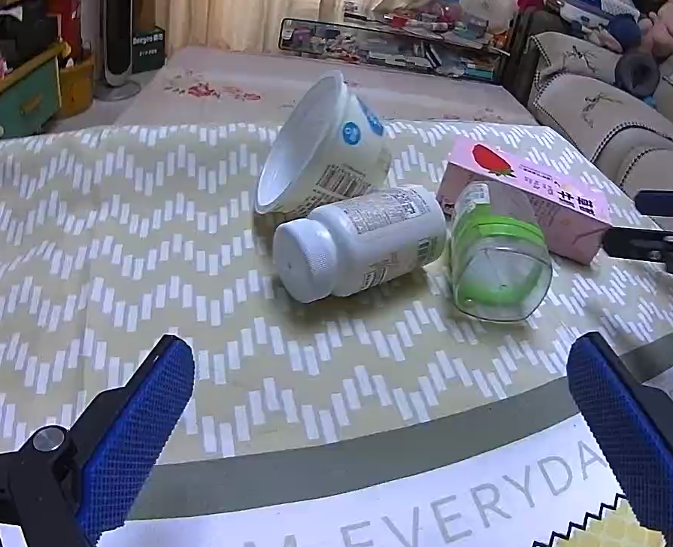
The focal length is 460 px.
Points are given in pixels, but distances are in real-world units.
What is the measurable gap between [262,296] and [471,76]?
2.39 metres

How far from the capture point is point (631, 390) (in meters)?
0.08

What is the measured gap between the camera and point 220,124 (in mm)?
303

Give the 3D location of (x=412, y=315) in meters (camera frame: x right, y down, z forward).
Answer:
(0.038, 0.022, 0.235)

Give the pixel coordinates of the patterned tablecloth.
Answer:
(79, 246)

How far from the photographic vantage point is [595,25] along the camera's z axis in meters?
1.79

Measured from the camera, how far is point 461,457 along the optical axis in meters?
0.18

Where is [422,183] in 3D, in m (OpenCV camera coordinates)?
(0.062, -0.065, 0.327)

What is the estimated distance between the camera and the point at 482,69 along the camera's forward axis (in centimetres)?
225.1

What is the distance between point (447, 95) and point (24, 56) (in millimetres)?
1874

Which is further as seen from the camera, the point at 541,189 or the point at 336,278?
the point at 541,189

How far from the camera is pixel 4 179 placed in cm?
24.1

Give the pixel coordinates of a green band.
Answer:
(506,228)

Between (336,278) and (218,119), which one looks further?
(218,119)

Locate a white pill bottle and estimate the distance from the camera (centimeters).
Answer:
[361,240], 20.9 centimeters

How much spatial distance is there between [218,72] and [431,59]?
1123mm

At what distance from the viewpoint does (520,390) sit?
0.21 m

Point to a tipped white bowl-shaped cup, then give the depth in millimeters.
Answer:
[323, 144], 223 millimeters

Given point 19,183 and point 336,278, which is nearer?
point 336,278

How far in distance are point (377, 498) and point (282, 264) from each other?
0.11 meters

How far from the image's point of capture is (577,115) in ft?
5.21

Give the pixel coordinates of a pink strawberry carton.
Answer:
(538, 199)
